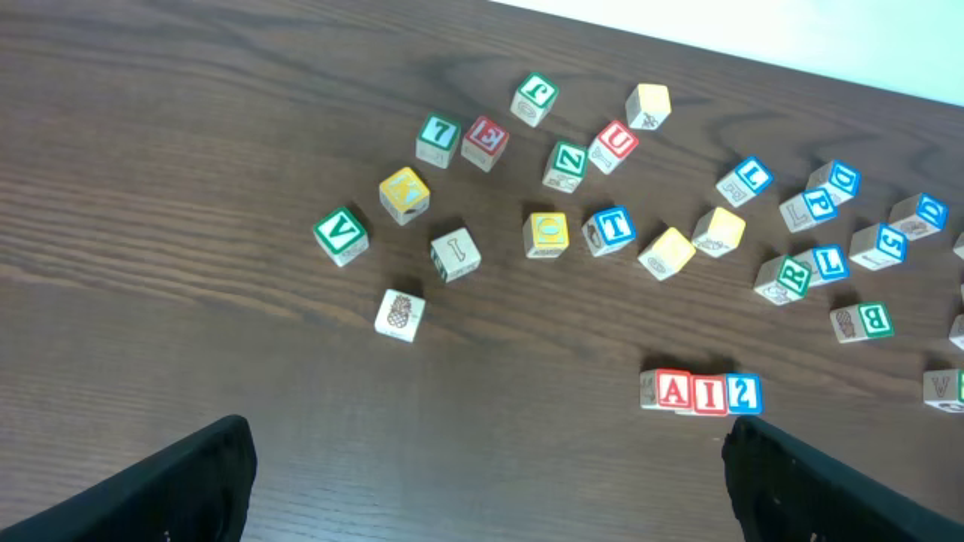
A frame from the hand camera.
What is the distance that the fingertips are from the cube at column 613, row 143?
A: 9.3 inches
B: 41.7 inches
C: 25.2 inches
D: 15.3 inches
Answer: D
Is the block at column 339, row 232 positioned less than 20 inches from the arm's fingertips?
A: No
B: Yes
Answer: B
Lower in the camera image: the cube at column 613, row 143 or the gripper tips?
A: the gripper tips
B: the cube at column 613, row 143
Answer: A
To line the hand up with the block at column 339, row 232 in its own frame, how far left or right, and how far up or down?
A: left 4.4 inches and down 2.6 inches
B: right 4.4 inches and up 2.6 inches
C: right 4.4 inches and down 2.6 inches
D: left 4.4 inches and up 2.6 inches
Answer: A
